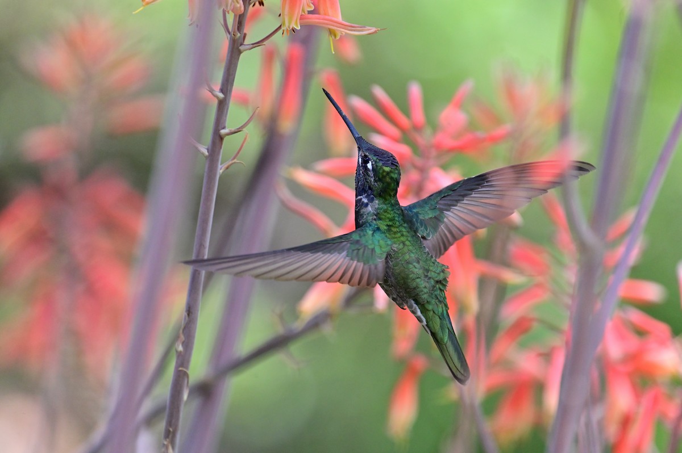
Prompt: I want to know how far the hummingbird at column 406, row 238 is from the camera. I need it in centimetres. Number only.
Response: 41.8

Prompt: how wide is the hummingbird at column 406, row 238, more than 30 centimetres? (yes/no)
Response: No

